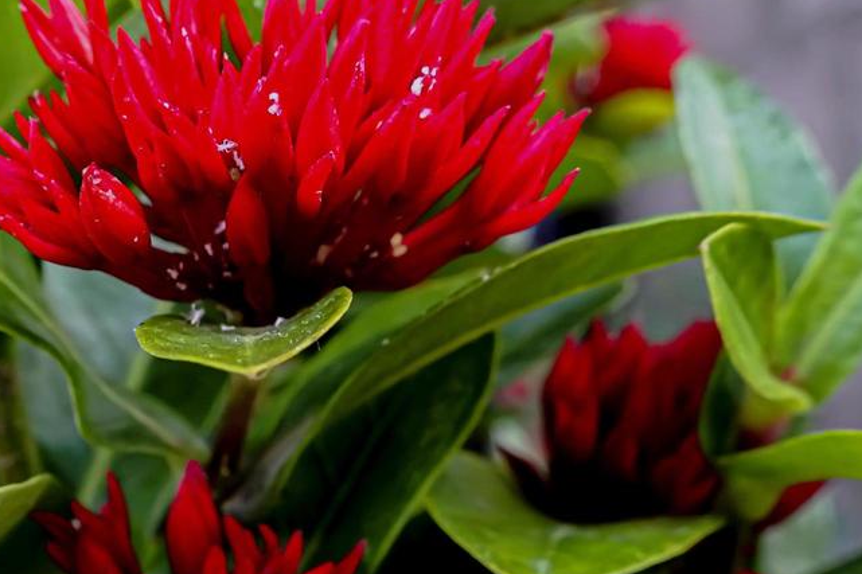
Prompt: Checking: how far is the green leaf at x=490, y=307 from my camera right now? Use a full sentence.
Response: The green leaf at x=490, y=307 has a depth from the camera of 168 millimeters.

